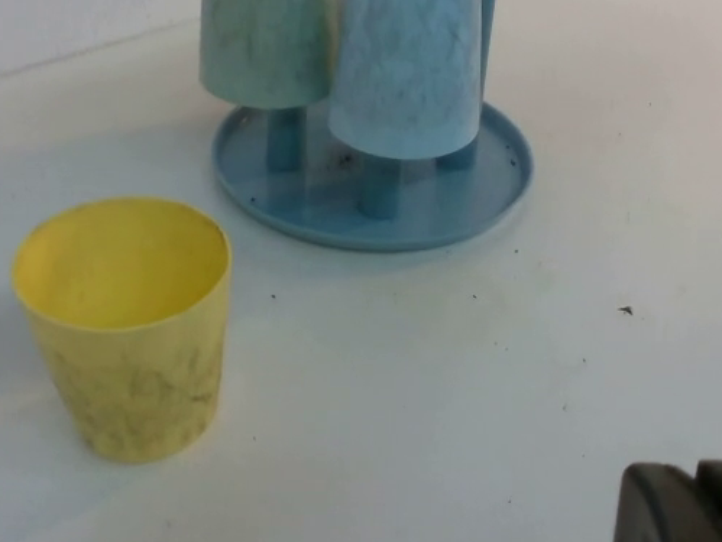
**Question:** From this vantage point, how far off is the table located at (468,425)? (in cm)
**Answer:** ~36 centimetres.

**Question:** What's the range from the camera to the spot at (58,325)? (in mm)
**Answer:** ~271 millimetres.

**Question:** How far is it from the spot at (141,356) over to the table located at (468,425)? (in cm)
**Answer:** ~15 centimetres.

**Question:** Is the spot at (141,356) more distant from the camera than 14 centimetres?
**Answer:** Yes.

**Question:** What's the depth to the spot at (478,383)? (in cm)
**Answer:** ~38 centimetres.

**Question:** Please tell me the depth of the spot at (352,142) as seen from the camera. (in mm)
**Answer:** ~429 millimetres.

